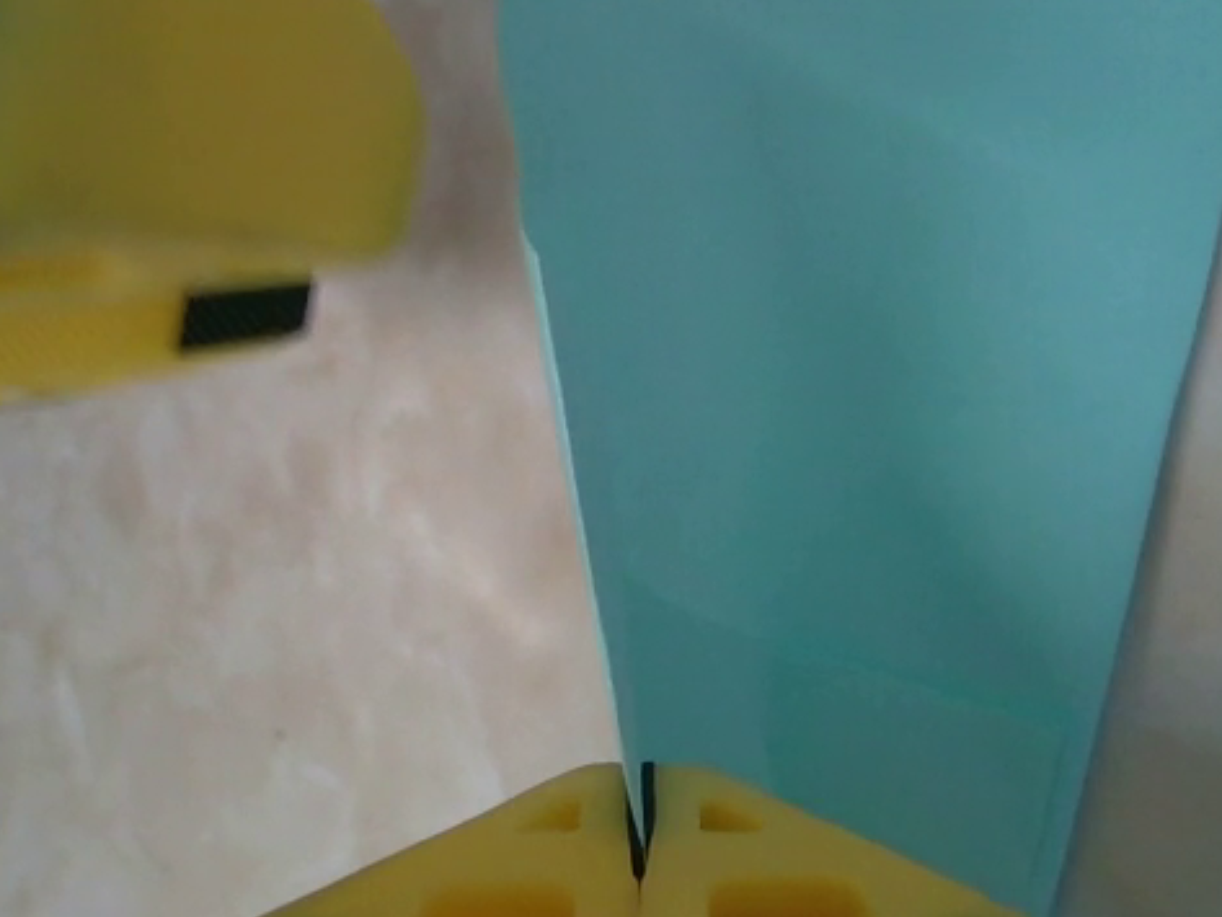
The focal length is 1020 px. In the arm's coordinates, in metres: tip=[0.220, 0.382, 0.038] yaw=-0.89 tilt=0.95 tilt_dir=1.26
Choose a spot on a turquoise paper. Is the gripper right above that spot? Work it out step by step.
Turquoise paper: pixel (882, 143)
Spot straight below the gripper: (779, 807)
Gap right in the picture ≈ 0.019 m
Gap up in the picture ≈ 0.076 m
Picture right, in the arm's axes = (cos(yaw), sin(yaw)) = (cos(-0.89), sin(-0.89)) = (0.629, -0.777)
Picture up, in the arm's axes = (-sin(yaw), cos(yaw)) = (0.777, 0.629)
Move = gap right × picture right + gap up × picture up = 0.019 × (0.629, -0.777) + 0.076 × (0.777, 0.629) = (0.071, 0.033) m
New position = tip + move = (0.220, 0.382) + (0.071, 0.033) = (0.291, 0.415) m
Distance to move = √(0.071² + 0.033²) = 0.078 m
Lined up (within 0.02 m)? 0.078 ≥ 0.02, so no
